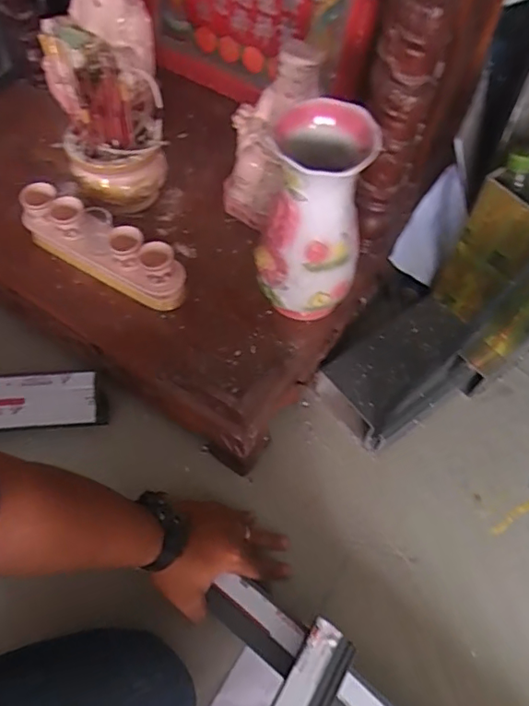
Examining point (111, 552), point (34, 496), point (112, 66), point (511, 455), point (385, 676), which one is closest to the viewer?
point (34, 496)

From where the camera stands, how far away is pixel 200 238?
747 mm

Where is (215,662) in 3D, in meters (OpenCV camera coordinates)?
(-0.052, 0.329, 0.574)

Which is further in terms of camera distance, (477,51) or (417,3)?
(477,51)

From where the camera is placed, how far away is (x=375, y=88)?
553 millimetres

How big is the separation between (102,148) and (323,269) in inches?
13.09

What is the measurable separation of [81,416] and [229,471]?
0.20 meters

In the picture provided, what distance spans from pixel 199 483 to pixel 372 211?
410mm

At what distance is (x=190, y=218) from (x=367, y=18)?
350 mm

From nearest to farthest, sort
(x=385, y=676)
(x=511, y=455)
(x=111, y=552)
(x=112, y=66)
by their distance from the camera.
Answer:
(x=111, y=552) → (x=385, y=676) → (x=112, y=66) → (x=511, y=455)

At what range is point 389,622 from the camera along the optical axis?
592 mm

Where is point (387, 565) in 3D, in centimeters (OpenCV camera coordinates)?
(14.4, 24.8, 63.0)

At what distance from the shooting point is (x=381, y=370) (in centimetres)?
70.8

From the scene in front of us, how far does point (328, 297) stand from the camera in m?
0.63

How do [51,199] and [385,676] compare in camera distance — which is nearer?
[385,676]

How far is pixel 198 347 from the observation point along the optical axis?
2.135ft

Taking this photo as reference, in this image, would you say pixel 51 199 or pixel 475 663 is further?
pixel 51 199

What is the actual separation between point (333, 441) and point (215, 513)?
0.20 m

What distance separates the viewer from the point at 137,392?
701 mm

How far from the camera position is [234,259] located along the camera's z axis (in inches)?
28.65

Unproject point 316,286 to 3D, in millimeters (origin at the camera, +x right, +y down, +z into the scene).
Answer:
(58, -75, 605)

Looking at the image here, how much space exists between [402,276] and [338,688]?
0.56m

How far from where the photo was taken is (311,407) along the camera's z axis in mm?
743
